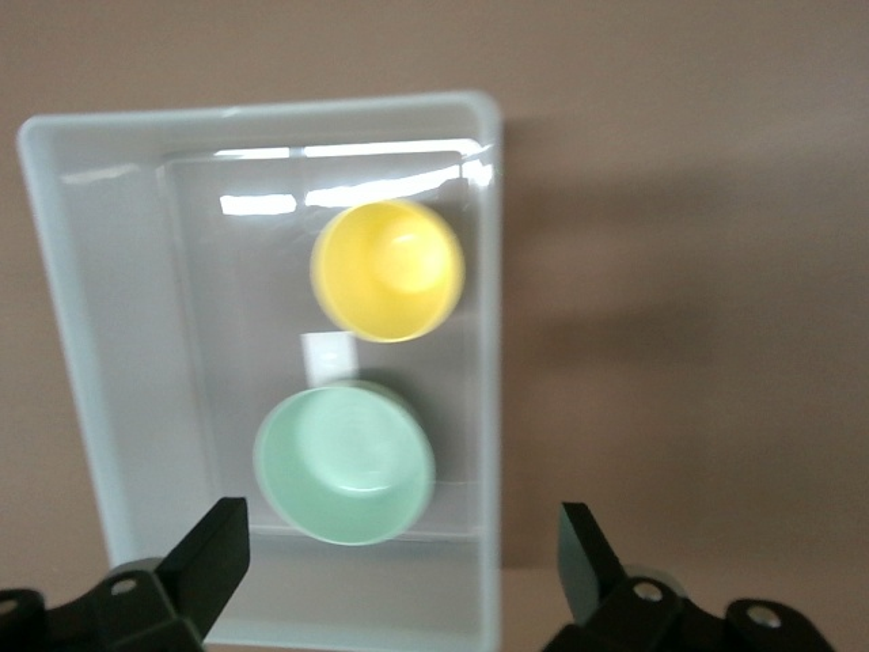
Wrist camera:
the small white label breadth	39 millimeters.
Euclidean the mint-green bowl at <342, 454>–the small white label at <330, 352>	81 millimeters.
